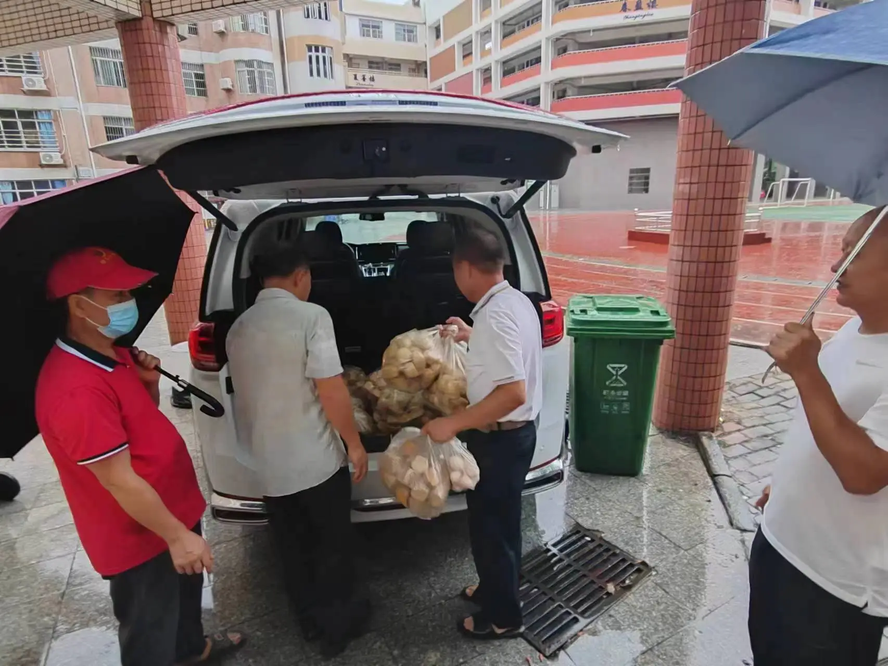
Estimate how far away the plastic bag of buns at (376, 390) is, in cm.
267.6
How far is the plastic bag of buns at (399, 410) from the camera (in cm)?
257.6
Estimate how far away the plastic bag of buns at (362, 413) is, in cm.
262.3
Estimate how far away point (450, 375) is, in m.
2.28
